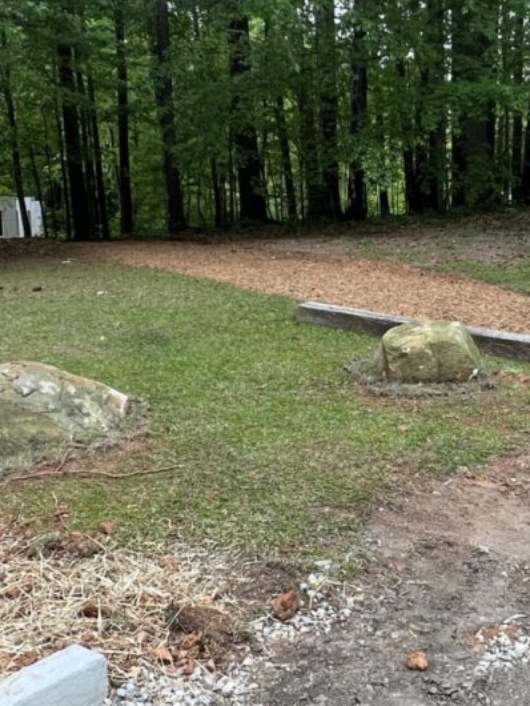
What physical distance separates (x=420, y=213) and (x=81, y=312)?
8489 mm

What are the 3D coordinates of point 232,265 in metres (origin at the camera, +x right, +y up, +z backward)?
(-0.40, 1.13, -10.62)

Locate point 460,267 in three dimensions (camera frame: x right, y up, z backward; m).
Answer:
(2.37, 1.04, -9.58)

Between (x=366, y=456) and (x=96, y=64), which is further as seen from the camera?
(x=96, y=64)

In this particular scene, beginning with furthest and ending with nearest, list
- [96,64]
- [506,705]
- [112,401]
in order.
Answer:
[96,64], [112,401], [506,705]

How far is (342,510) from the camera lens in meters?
3.21

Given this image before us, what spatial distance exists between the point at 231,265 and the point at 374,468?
7.25m

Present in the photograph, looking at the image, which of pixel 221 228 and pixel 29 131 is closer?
pixel 221 228

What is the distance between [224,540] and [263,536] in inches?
5.6

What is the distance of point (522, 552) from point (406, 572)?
1.54 ft

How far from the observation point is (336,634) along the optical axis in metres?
2.42

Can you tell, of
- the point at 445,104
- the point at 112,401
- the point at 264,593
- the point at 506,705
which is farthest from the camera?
the point at 445,104

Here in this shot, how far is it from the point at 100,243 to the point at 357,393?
10.7 m

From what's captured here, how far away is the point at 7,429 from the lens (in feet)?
12.6

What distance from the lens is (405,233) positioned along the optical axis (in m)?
12.4

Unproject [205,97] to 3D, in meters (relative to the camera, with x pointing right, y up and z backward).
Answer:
(-0.94, 4.21, -13.56)

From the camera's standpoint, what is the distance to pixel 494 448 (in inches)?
153

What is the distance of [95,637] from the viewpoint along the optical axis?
2.40 m

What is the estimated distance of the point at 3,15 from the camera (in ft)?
34.1

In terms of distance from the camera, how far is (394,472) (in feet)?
11.7

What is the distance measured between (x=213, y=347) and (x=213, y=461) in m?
2.36

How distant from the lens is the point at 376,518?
3154mm

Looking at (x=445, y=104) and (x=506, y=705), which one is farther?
(x=445, y=104)
